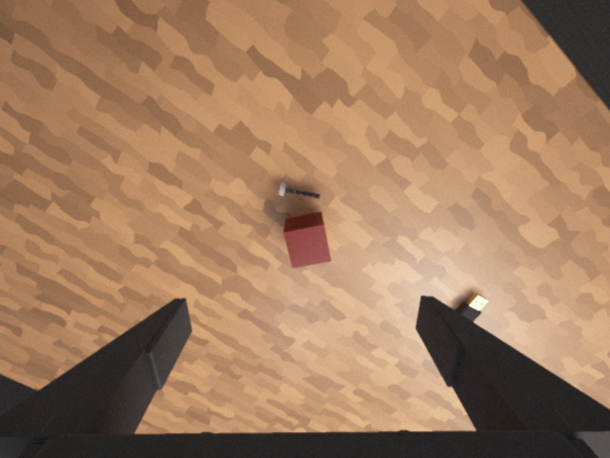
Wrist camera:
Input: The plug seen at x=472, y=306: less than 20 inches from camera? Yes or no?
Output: Yes
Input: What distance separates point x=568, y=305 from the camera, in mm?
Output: 252 millimeters
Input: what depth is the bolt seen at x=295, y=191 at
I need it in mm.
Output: 205 millimeters
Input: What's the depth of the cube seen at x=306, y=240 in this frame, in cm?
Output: 19.5 centimeters
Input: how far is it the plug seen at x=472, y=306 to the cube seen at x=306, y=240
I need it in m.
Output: 0.163 meters
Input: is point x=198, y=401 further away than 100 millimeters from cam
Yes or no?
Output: Yes
